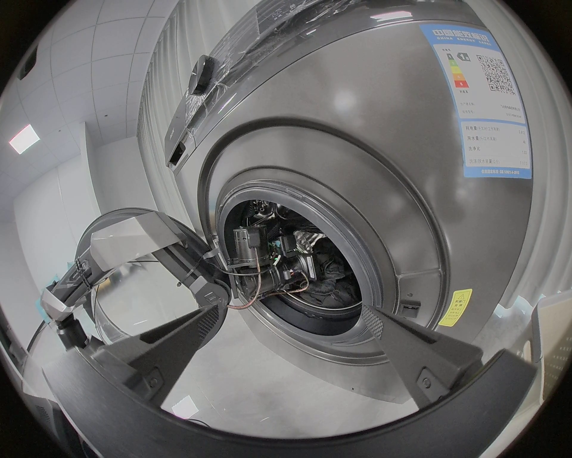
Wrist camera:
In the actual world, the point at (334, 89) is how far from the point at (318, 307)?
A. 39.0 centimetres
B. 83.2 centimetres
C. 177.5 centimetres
A. 39.0 centimetres
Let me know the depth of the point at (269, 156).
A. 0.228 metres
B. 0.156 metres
B. 0.156 metres
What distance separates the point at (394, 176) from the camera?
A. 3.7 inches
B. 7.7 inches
A. 3.7 inches
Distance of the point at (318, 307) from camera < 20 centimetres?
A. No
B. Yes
A. No
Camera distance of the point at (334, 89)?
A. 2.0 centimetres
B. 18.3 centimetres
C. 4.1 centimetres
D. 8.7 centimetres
D. 8.7 centimetres
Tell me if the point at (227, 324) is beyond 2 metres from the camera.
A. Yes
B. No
B. No
